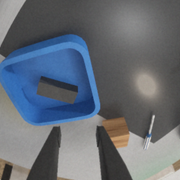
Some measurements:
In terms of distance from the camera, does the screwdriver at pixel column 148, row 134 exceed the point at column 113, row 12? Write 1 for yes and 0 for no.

1

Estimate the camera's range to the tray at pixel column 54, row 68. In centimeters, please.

19.9cm

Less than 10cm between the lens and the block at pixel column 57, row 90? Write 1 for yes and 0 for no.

0

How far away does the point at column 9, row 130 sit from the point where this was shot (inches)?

11.2in

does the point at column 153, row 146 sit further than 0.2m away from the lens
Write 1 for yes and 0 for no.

1

